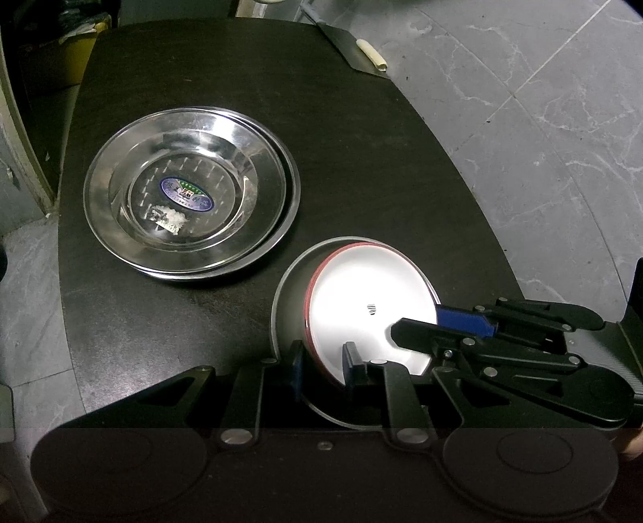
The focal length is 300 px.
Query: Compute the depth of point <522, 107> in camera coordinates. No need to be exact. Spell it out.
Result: twenty-eight centimetres
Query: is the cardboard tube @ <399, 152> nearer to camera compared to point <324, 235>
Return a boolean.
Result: not in this picture
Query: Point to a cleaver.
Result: <346, 44>
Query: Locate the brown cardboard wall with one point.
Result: not in this picture
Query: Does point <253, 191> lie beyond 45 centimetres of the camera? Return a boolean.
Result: false
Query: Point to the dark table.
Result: <361, 161>
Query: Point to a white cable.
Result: not in frame
